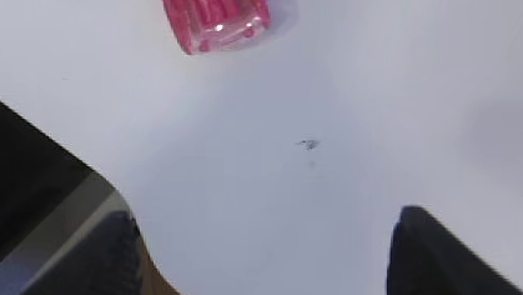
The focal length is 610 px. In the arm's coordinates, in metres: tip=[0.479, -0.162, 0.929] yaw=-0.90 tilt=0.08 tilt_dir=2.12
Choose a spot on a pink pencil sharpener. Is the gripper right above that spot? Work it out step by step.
Pink pencil sharpener: at (216, 8)
Where the gripper would land: (277, 22)
Gap right in the image ≈ -0.022 m
Gap up in the image ≈ 0.009 m
Image right, in the arm's axes = (cos(yaw), sin(yaw)) = (cos(-0.90), sin(-0.90)) = (0.622, -0.783)
Image up, in the arm's axes = (-sin(yaw), cos(yaw)) = (0.783, 0.622)
Move = gap right × image right + gap up × image up = -0.022 × (0.622, -0.783) + 0.009 × (0.783, 0.622) = (-0.007, 0.023) m
Target = tip + move = (0.479, -0.162) + (-0.007, 0.023) = (0.472, -0.139) m
Distance to move = √((-0.007)² + 0.023²) = 0.024 m
Lined up (within 0.02 m)? 0.024 ≥ 0.02, so no
